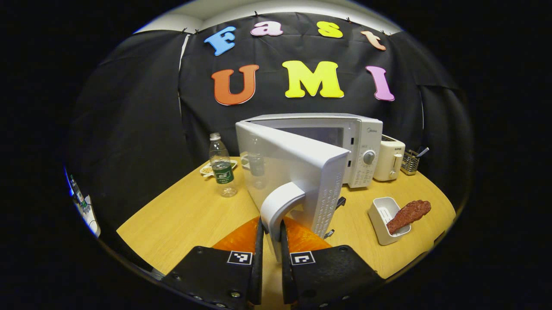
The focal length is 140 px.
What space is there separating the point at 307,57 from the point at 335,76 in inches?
8.74

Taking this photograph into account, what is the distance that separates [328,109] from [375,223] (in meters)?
0.69

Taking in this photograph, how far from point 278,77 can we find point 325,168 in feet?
2.58

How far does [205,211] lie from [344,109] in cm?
85.2

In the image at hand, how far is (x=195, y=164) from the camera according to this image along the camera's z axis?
84.4 cm

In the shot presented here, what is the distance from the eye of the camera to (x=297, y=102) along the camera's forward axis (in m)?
0.71

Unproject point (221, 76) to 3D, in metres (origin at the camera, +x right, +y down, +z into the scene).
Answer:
(-0.333, -0.573, 0.674)

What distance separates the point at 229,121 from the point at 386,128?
992 millimetres

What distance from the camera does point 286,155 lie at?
126 millimetres

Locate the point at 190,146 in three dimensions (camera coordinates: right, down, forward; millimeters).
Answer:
(-566, -84, 799)

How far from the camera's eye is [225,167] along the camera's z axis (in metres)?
0.37

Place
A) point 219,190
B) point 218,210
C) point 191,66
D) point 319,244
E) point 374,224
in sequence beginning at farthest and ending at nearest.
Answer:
point 191,66
point 219,190
point 218,210
point 374,224
point 319,244

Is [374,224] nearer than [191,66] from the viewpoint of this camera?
Yes

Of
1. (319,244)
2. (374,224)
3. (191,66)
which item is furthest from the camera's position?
(191,66)

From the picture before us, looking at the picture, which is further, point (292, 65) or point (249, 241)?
point (292, 65)

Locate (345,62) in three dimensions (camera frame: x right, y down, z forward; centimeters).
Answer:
(44.1, -67.7, 58.2)

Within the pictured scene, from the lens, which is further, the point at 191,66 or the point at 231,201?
the point at 191,66

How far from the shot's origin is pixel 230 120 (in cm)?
75.7

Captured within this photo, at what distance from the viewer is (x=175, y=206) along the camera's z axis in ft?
1.08

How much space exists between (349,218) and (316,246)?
26.4 cm

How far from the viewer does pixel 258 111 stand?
74.1 cm

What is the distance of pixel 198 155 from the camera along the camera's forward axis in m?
0.84

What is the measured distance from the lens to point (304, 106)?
2.350ft
